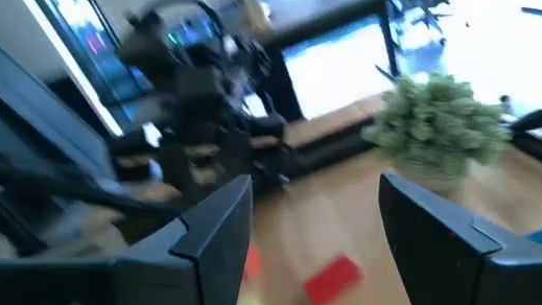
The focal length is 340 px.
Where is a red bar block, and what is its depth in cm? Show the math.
Position in the image: (339, 275)
Opposite edges: (323, 271), (341, 293)
Size in pixels = √((341 - 323)² + (293 - 271)²) = 28 px
True size ≈ 2.9 cm
Depth = focal length × true size / size in pixels = 340 × 2.9 / 28 = 35.2 cm
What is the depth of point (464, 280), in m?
0.064
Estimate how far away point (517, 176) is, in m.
0.406
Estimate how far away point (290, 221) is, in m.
0.470
